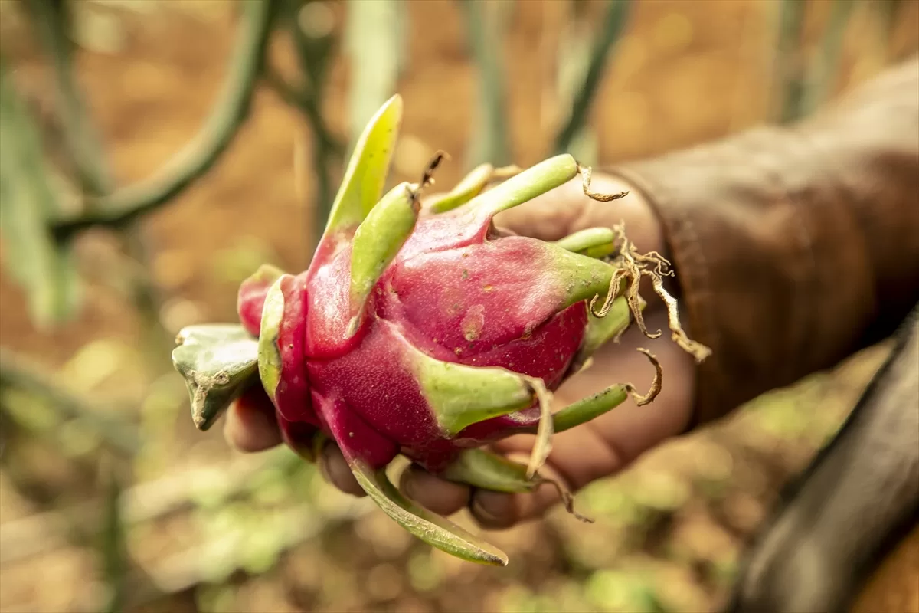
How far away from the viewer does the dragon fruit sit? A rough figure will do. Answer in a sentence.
It's 0.27 metres away.

